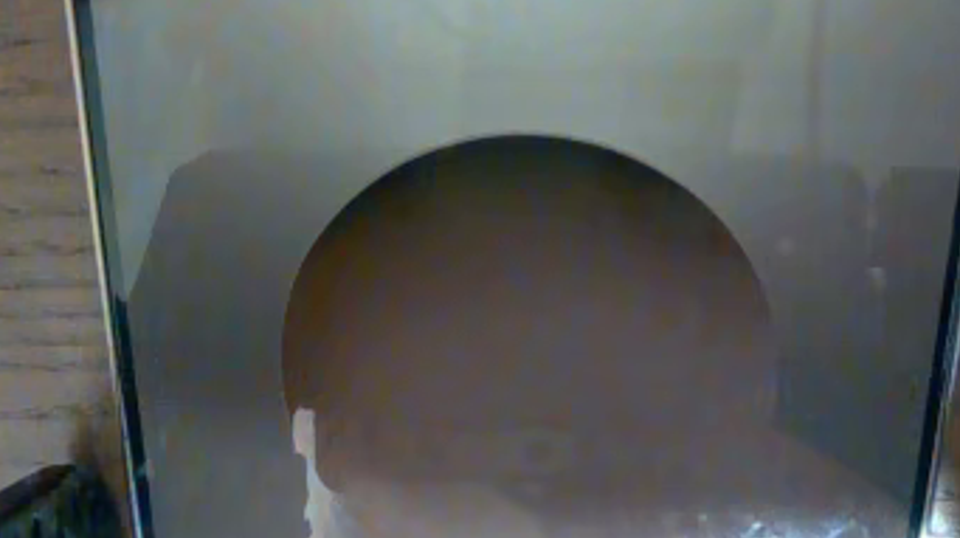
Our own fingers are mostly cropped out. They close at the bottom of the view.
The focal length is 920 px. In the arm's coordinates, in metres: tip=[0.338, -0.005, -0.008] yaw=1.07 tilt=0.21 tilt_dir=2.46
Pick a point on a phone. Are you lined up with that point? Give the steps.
Phone: pixel (536, 35)
Where the gripper would land: (569, 525)
Error right in the picture ≈ -0.003 m
Error up in the picture ≈ 0.051 m
Picture right, in the arm's axes = (cos(yaw), sin(yaw)) = (cos(1.07), sin(1.07)) = (0.480, 0.877)
Picture up, in the arm's axes = (-sin(yaw), cos(yaw)) = (-0.877, 0.480)
Move = error right * picture right + error up * picture up = -0.003 * (0.480, 0.877) + 0.051 * (-0.877, 0.480) = (-0.046, 0.022) m
Target = tip + move = (0.338, -0.005) + (-0.046, 0.022) = (0.292, 0.017) m
Length of the move = sqrt((-0.046)^2 + 0.022^2) = 0.051 m
Lined up (within 0.02 m)? 0.051 >= 0.02, so no
